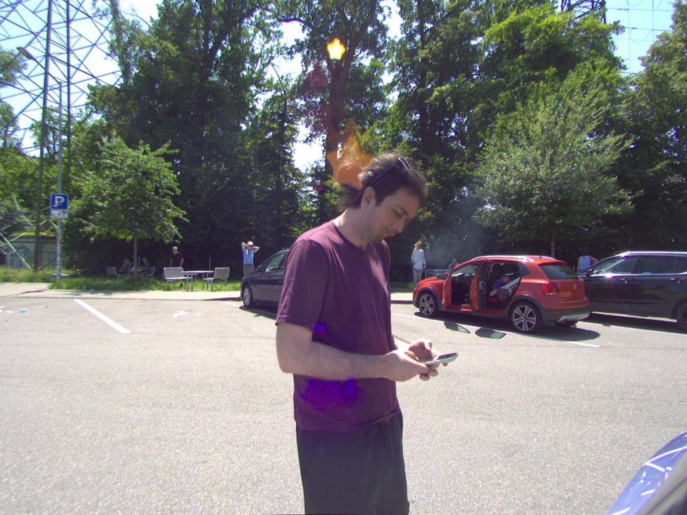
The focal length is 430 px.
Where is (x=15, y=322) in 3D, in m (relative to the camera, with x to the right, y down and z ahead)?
(-6.91, 1.30, 8.55)

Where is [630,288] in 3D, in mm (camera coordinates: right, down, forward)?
(6213, 649, 9693)

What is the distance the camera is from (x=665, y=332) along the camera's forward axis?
861 cm

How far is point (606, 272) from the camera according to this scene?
10.1 meters

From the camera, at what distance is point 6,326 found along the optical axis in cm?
798

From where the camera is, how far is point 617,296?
9902 mm

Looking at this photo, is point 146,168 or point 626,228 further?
point 626,228

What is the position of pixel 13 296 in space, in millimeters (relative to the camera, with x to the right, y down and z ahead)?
(-10794, 1226, 13289)

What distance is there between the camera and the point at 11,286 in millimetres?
16514

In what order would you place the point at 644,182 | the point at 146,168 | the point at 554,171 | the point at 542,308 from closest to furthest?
the point at 542,308 → the point at 554,171 → the point at 146,168 → the point at 644,182

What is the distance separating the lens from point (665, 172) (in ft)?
68.3

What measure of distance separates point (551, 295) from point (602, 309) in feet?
9.60

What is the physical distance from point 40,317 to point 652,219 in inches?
968

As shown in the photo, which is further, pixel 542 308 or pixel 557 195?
pixel 557 195

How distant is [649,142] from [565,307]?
756 inches

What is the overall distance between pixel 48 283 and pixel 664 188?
28.6m

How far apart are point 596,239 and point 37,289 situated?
2429cm

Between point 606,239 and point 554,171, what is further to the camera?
point 606,239

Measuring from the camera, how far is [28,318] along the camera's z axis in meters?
9.17

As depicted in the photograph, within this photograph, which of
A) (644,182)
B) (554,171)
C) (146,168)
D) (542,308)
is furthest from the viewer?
(644,182)

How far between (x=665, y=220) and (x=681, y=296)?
47.1ft

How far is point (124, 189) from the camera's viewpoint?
55.7 ft

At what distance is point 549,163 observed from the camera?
57.6 ft
